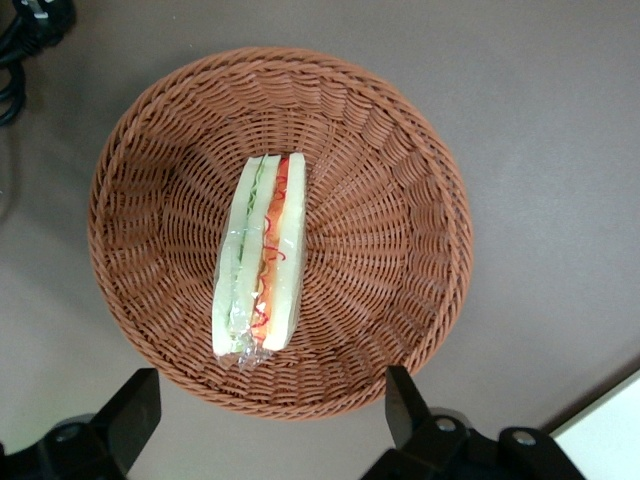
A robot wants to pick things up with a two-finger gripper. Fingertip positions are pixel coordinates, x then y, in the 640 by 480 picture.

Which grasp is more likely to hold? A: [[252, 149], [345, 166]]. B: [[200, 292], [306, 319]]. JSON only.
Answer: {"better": "B", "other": "slips"}

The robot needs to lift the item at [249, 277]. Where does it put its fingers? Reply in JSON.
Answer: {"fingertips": [[188, 291], [319, 320]]}

